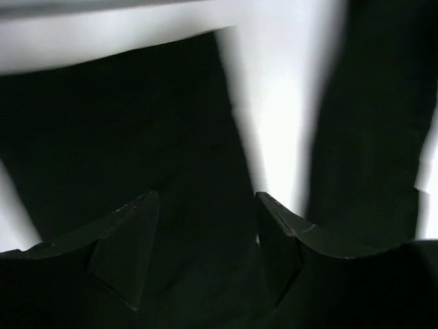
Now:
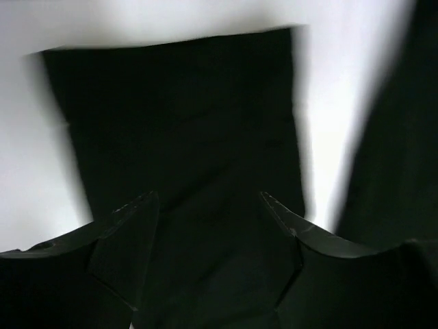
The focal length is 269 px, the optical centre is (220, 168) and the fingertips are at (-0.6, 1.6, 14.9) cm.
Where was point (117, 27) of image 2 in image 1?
[35, 50]
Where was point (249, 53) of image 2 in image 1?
[177, 61]
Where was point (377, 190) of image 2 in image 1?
[338, 183]
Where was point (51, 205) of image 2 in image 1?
out of view
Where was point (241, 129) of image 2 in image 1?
[180, 137]
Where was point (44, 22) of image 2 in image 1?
out of view
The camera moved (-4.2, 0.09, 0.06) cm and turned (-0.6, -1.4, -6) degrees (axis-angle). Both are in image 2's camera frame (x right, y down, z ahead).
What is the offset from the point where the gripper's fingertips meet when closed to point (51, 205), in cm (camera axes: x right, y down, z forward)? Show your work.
Match in image 1: out of view, so can't triangulate
Depth ≈ 22.0 cm
Right of the camera ≈ -14.0 cm
Down from the camera ≈ 3.1 cm
Offset = (right, down, depth) - fingertips = (-14.0, 3.1, 22.0) - (-0.6, 1.6, 14.9) = (-13.4, 1.5, 7.1) cm
Between the fingers? no
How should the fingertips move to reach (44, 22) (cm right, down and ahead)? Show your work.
Match in image 1: out of view, so can't triangulate
Depth ≈ 18.5 cm
Right of the camera ≈ -12.3 cm
Down from the camera ≈ -10.1 cm
Offset = (right, down, depth) - fingertips = (-12.3, -10.1, 18.5) - (-0.6, 1.6, 14.9) = (-11.7, -11.7, 3.6) cm
Between the fingers? no
